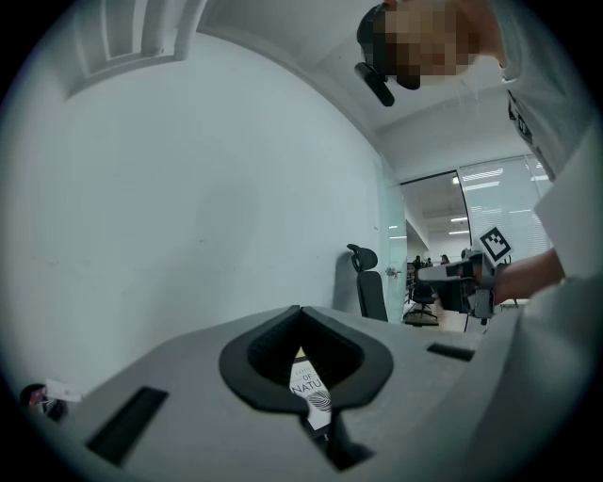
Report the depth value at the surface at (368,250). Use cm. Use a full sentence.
Looking through the camera, the surface at (368,250) is about 93.8cm away.

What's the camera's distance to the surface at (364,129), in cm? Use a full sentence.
In camera coordinates, the surface at (364,129) has a depth of 188.8cm.

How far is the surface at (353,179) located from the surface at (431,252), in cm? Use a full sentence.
The distance of the surface at (353,179) from the surface at (431,252) is about 824.2cm.

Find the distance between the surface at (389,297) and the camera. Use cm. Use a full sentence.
In this image, the depth of the surface at (389,297) is roughly 125.2cm.

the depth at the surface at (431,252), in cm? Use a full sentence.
By my estimate, the surface at (431,252) is 598.5cm from the camera.

